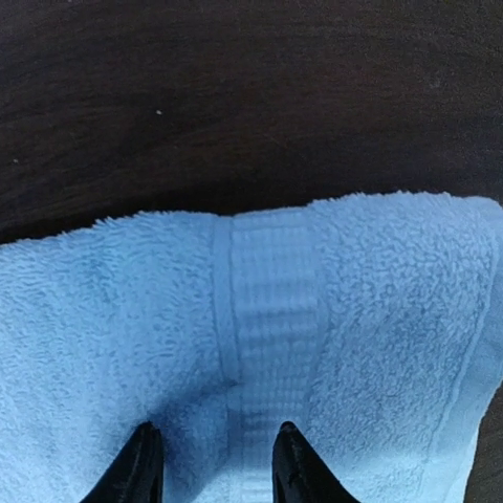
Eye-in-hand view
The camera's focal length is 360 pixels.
gripper axis vs the towel near column 359, row 319: inside 3 centimeters?
No.
how far do the fingers have to go forward to get to the towel near column 359, row 319
Give it in cm.
Approximately 0.7 centimeters.
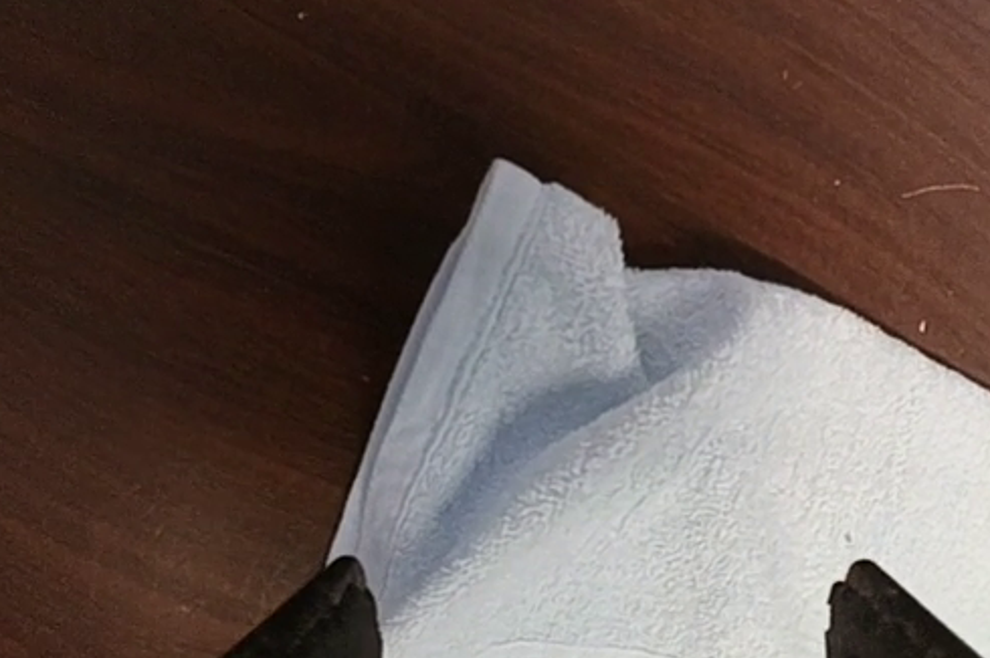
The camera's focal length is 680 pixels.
gripper axis vs the towel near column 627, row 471: inside 2 centimeters?
No.
how far do the fingers have to go forward to get to the towel
Give it in cm.
Approximately 8.1 centimeters.
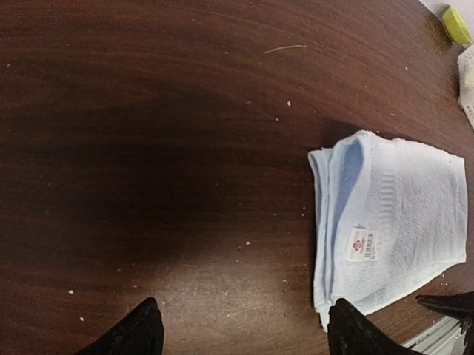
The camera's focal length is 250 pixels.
how far do the fingers have to go forward to get to the towel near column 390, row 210
Give it in cm.
Approximately 13.4 centimeters.
